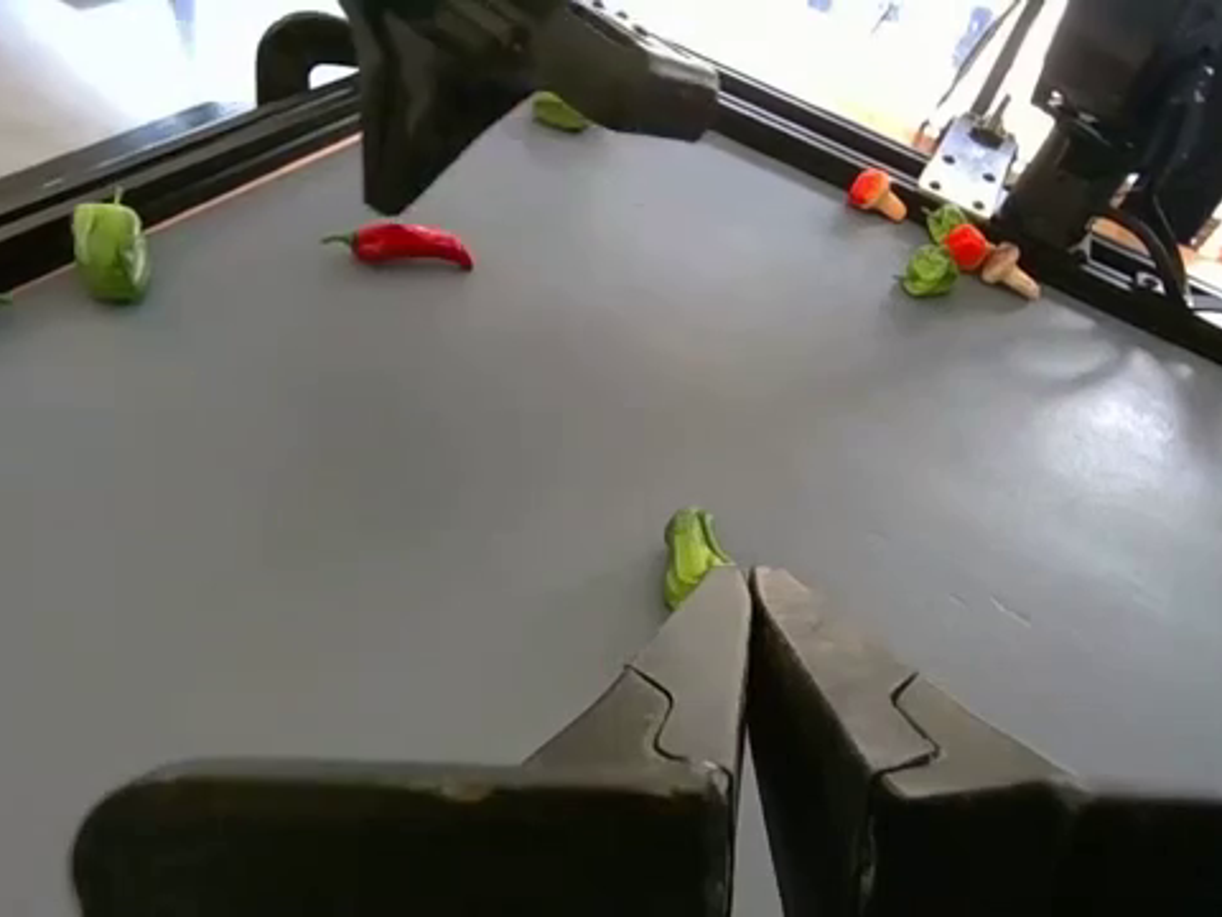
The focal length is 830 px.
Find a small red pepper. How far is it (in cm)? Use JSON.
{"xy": [380, 243], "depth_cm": 35.2}
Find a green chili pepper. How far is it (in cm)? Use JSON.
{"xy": [110, 238], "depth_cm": 29.2}
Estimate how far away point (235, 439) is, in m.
0.273
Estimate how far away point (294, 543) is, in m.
0.252
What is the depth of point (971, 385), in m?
0.414
